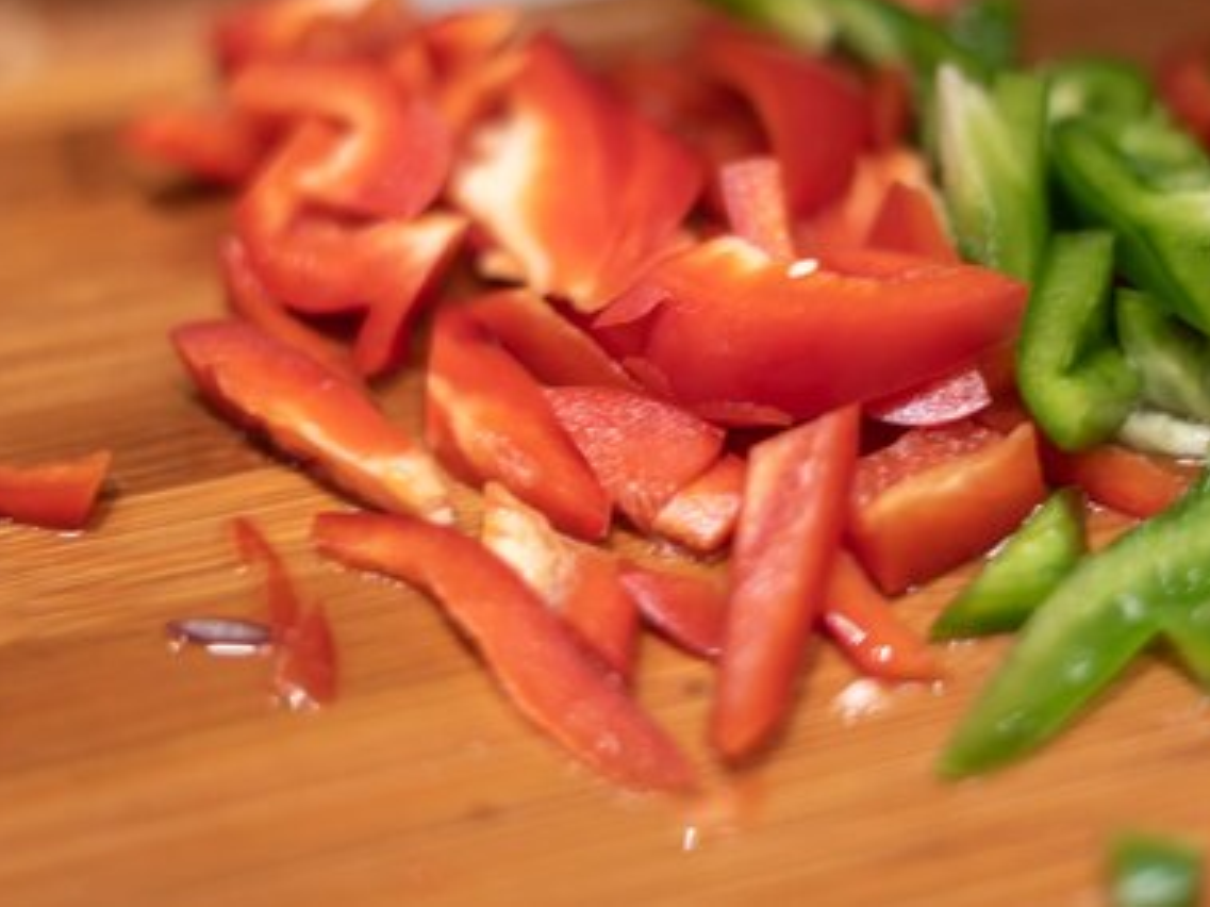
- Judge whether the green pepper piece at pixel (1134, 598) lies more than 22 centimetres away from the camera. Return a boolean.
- true
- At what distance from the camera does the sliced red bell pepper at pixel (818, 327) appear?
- 43.6 centimetres
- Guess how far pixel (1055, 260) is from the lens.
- 45.3 centimetres
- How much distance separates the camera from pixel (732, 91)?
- 50.4 centimetres
